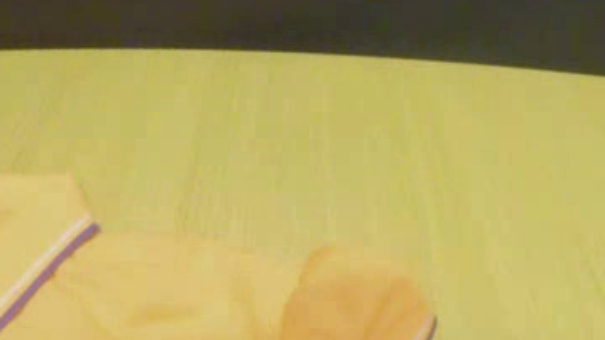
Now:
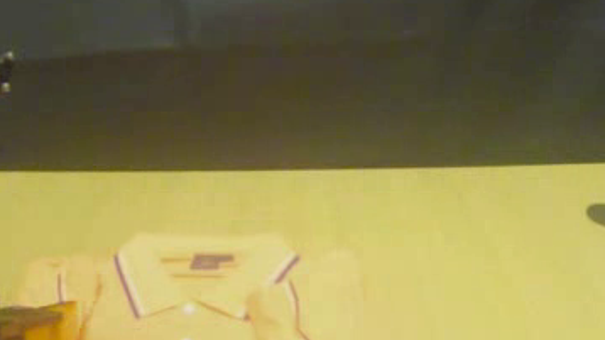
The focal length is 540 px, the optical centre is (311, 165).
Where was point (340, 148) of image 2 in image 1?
[231, 22]
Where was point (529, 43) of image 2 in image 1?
out of view
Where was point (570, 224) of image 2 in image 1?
out of view
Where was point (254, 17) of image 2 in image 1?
out of view
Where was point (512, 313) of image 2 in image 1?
out of view
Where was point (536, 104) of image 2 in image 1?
out of view
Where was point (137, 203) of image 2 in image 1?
out of view
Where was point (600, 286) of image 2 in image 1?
out of view
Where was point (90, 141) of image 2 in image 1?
out of view
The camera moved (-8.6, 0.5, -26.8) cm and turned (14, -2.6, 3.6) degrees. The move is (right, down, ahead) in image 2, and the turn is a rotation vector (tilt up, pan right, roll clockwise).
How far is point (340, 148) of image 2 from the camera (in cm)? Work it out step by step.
Same point in image 1: (231, 22)
Lens distortion: too large to triangulate
Depth: about 69.6 cm
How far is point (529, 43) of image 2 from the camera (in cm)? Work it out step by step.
Same point in image 1: out of view, so can't triangulate
Depth: about 63.6 cm
